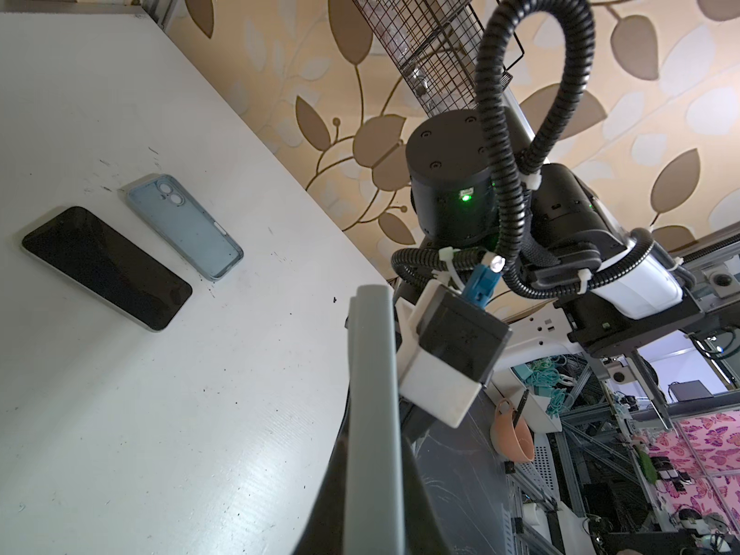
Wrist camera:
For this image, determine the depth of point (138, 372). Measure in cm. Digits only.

33.0

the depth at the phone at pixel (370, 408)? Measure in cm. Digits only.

6.9

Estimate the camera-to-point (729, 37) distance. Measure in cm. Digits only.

46.0

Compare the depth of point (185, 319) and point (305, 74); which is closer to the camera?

point (185, 319)

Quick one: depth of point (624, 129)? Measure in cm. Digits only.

55.0

